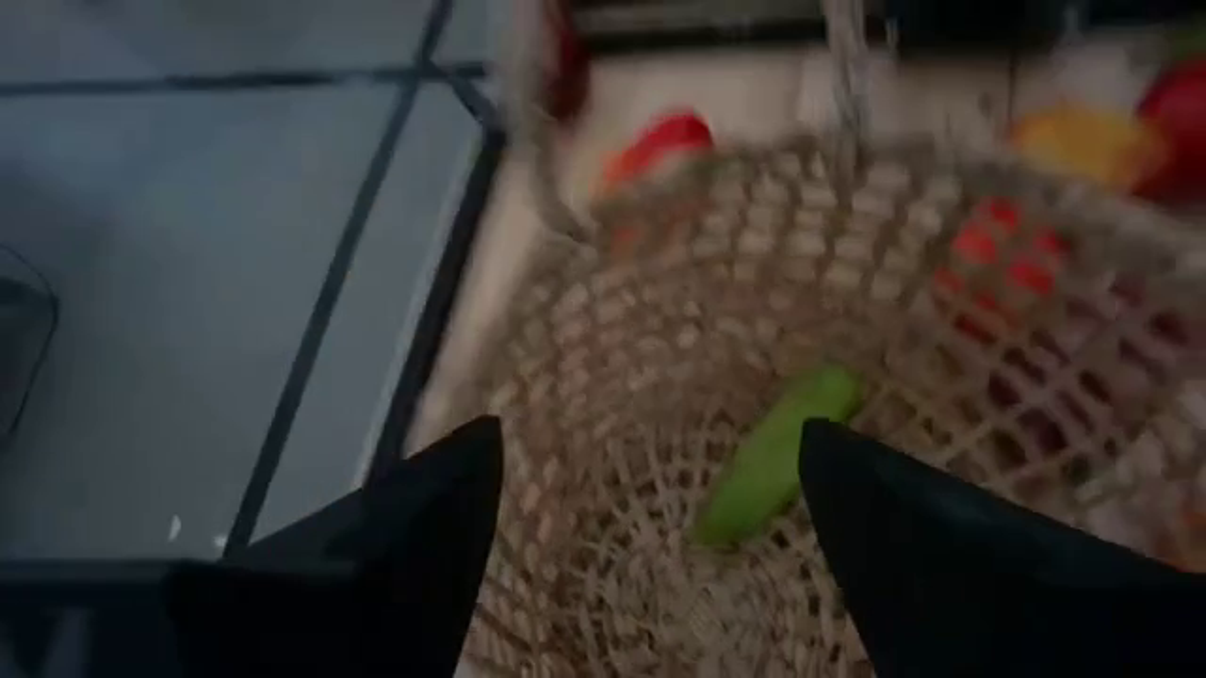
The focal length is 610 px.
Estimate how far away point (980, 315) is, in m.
0.285
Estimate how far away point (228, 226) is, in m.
1.814
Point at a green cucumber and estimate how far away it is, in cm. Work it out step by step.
Position in the image: (773, 456)
Edge pixels: (717, 547), (839, 366)
Size in the image = √((839 − 717)² + (547 − 366)²) = 218 px
True size ≈ 12.6 cm
Depth = focal length × true size / size in the image = 610 × 12.6 / 218 = 35.3 cm
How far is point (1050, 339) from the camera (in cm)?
26.6
